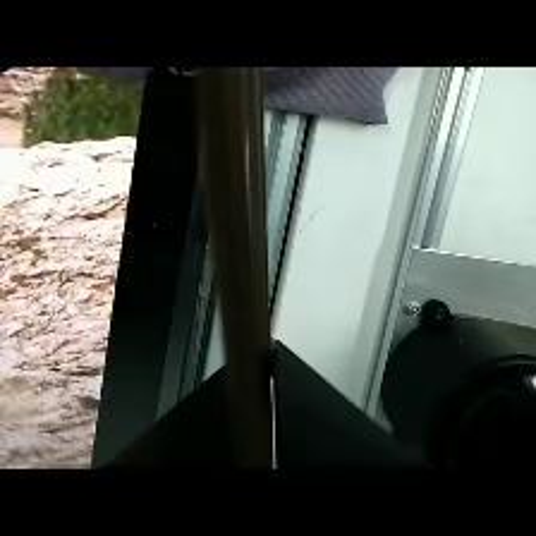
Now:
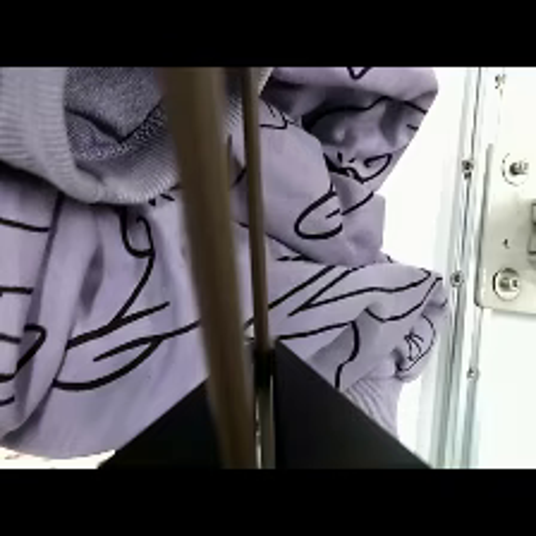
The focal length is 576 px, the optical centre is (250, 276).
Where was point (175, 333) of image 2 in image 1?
out of view
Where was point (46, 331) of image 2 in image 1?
out of view
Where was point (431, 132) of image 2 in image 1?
out of view
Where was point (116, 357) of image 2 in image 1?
out of view
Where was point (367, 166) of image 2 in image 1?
out of view
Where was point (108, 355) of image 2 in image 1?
out of view
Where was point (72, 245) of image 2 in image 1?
out of view
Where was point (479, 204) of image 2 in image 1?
out of view
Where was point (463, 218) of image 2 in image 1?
out of view
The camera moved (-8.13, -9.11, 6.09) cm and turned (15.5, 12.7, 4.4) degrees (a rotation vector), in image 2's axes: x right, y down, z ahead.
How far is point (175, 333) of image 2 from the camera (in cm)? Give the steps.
In image 1: out of view, so can't triangulate
Depth by eye ≈ 17.0 cm
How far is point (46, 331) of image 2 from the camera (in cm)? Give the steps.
In image 1: out of view, so can't triangulate
Depth by eye ≈ 14.9 cm
